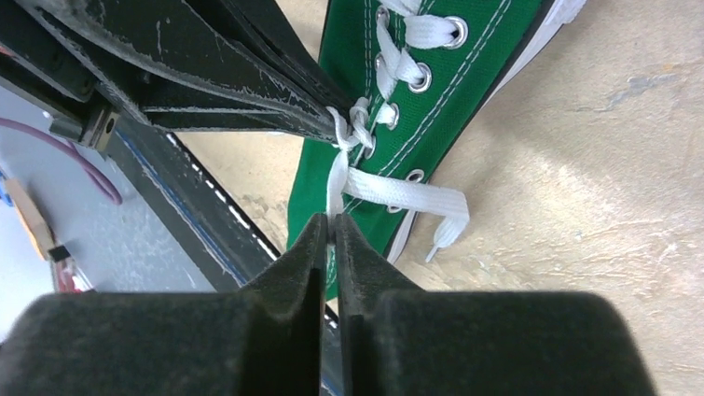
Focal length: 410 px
The green sneaker is positioned to the gripper's right.
Along the tool axis, the green sneaker sits beyond the tool tip by 3.3 cm.
